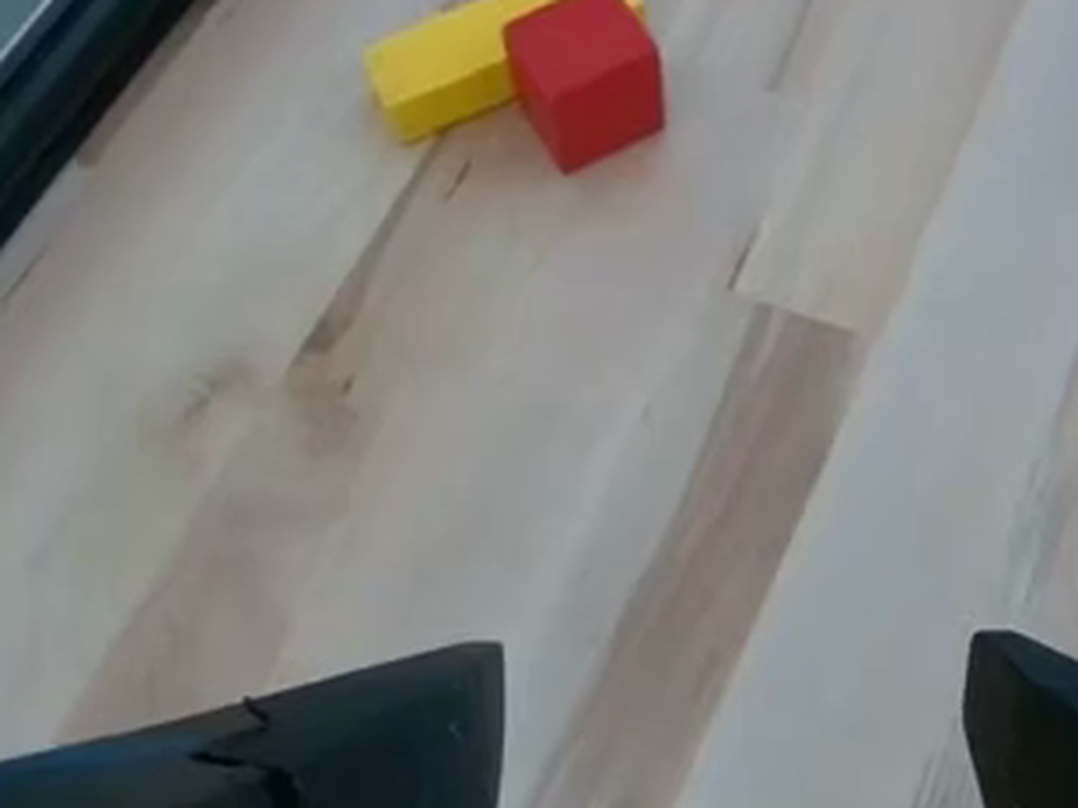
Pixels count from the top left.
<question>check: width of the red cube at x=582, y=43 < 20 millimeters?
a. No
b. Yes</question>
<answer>a</answer>
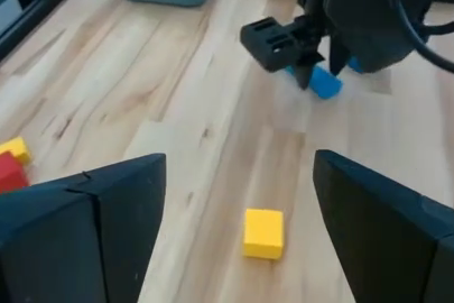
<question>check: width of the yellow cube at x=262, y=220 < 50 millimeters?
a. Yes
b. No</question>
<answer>a</answer>
